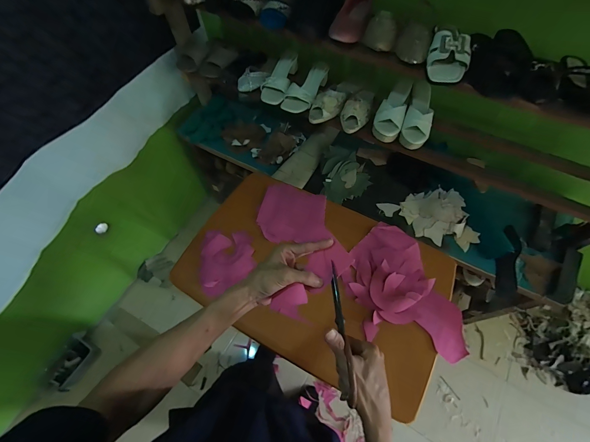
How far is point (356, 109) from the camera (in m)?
0.858
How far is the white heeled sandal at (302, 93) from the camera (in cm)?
93.5
